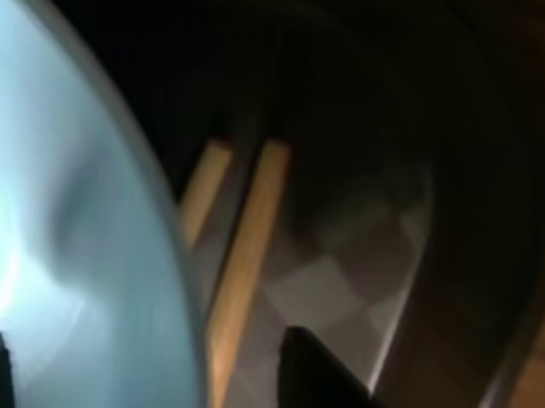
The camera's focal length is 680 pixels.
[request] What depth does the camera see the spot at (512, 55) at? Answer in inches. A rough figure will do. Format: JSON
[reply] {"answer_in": 4}
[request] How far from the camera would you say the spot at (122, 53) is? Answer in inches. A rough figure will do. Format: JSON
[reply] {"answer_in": 4}
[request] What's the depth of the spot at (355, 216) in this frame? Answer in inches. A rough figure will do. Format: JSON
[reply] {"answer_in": 5}
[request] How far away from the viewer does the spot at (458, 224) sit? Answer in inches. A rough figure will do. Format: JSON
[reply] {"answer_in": 5}
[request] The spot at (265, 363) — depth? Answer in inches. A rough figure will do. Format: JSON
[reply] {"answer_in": 5}
